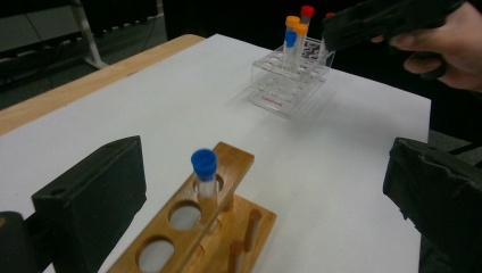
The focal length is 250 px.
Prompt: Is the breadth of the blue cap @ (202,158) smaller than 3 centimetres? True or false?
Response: True.

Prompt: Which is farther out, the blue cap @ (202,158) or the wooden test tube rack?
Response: The wooden test tube rack.

